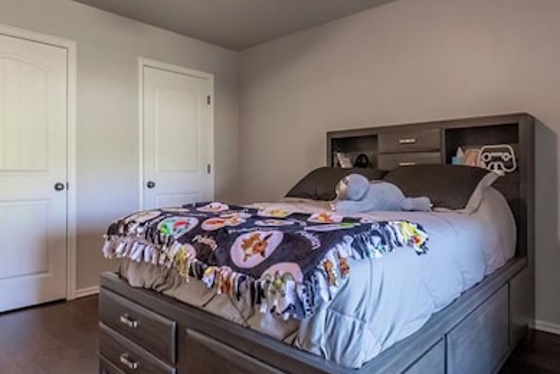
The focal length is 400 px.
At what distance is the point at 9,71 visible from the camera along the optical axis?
2830mm

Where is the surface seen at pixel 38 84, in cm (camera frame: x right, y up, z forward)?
(-188, 80, 298)

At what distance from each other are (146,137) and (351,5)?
218 cm

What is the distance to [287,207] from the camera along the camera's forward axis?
2.11 metres

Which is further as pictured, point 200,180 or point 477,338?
point 200,180

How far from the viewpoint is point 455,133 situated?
9.71 feet

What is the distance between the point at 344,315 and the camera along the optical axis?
115cm

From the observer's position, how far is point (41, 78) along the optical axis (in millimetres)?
2991

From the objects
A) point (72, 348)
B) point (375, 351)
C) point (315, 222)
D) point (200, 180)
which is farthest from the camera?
point (200, 180)

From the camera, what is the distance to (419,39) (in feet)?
10.4

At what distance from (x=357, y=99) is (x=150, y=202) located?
2127 millimetres

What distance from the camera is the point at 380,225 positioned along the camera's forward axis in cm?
138

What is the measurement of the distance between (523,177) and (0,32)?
3.72 m

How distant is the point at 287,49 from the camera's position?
4.08m

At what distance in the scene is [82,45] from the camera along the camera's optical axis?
322 cm

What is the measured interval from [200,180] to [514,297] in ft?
9.64

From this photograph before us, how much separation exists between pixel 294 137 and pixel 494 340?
101 inches

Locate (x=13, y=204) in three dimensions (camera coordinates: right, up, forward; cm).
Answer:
(-198, -13, 291)

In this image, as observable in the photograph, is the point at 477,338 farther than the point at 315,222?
Yes

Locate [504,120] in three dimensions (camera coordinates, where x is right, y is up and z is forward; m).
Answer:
(1.42, 0.43, 2.62)

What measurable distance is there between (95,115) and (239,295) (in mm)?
2699

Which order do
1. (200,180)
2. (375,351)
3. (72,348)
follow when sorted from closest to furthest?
(375,351) < (72,348) < (200,180)
